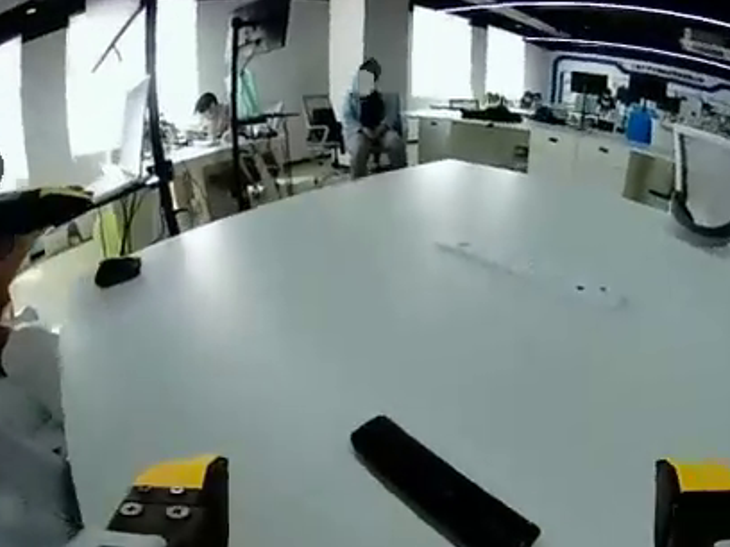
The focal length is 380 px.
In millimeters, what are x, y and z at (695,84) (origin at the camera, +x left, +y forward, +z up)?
(-4445, 3279, 2863)

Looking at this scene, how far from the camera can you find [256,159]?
2396 millimetres

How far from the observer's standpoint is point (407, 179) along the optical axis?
1.005 m

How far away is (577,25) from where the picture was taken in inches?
169.66

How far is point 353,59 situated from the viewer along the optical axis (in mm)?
3685

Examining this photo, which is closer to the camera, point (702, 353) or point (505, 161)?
point (702, 353)

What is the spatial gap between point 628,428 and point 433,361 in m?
0.193

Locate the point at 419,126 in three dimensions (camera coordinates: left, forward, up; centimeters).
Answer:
(-45.8, 327.2, 136.9)

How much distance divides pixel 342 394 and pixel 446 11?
5.985 meters

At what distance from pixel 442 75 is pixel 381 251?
5.327 metres

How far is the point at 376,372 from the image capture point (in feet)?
1.134

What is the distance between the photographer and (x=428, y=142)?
3262mm

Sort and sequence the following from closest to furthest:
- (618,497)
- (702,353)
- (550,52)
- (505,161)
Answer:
(618,497)
(702,353)
(505,161)
(550,52)

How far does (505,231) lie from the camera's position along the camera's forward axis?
0.632m

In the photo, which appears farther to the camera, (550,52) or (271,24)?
(550,52)

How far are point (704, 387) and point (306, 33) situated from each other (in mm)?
5314

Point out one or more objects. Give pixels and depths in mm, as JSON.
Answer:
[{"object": "remote", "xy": [444, 494], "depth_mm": 212}]

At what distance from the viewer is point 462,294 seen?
45.7cm
